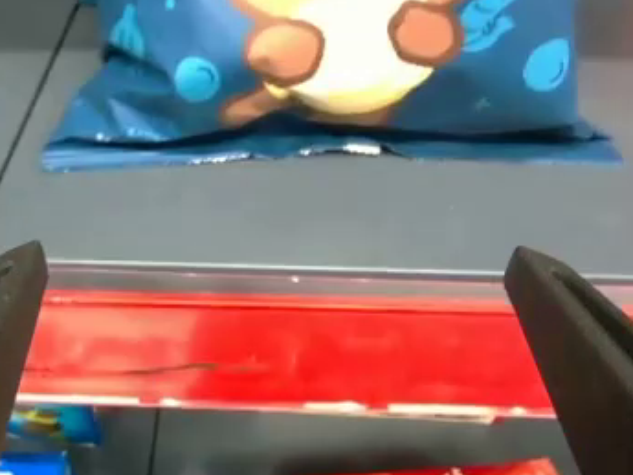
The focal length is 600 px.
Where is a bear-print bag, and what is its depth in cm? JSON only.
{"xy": [287, 54], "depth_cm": 17.4}
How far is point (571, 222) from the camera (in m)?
0.193
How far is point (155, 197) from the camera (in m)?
0.204
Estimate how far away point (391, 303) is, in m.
0.184
